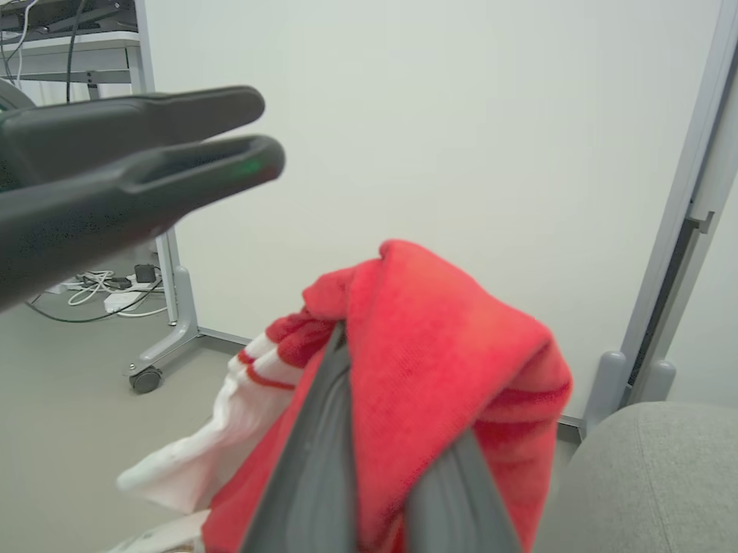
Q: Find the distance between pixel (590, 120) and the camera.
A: About 0.536 metres.
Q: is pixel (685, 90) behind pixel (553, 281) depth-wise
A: No.
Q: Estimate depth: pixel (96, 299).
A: About 1.289 metres.
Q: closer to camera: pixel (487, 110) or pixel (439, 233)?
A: Pixel (487, 110).
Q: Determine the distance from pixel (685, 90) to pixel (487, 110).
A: About 0.268 metres.
